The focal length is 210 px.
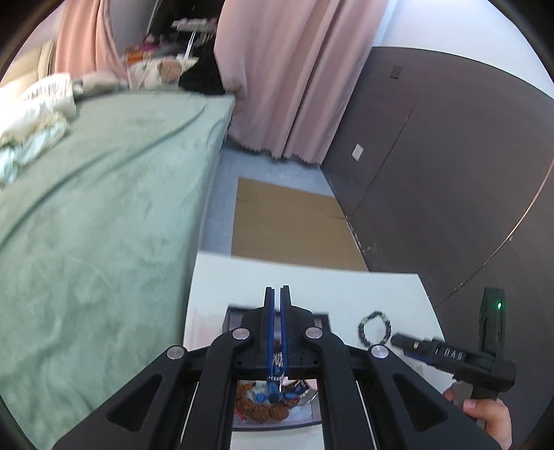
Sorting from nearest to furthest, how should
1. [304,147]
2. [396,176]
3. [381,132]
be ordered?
[396,176] → [381,132] → [304,147]

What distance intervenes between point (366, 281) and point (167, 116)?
33.00 inches

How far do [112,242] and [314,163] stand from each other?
1.68m

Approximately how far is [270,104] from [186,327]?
1.46 m

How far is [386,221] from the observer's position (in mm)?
960

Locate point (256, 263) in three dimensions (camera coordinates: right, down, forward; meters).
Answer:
(-0.030, 0.039, 0.306)

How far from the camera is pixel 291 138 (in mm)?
1460

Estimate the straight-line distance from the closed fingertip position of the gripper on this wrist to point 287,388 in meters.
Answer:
0.11

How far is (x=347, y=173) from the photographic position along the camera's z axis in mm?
1337

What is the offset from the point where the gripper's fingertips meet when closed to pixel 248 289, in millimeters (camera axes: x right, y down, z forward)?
(-37, 34, 142)

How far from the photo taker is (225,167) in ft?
4.40

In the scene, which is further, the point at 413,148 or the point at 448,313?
the point at 413,148

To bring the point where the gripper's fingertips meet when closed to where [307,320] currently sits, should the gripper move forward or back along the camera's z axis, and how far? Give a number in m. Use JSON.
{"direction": "back", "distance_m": 0.040}

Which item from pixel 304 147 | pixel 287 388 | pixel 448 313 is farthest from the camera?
pixel 304 147

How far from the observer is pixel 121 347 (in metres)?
0.16

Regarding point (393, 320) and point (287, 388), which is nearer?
point (287, 388)

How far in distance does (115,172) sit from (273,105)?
1.25 meters

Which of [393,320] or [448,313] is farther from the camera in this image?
[448,313]

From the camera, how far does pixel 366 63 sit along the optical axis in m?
1.08

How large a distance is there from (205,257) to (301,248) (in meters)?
0.76

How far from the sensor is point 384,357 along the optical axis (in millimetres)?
60

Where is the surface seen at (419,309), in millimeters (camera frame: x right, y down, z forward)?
(278, 143, 329)

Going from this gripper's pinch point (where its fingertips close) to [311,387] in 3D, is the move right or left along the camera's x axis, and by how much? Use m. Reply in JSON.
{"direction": "right", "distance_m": 0.033}

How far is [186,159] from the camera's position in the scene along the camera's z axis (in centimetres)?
45.9

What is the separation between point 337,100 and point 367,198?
763 mm

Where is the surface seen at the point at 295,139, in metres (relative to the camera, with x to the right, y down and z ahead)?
(0.140, -0.729, 1.480)

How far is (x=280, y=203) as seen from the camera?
4.024 feet
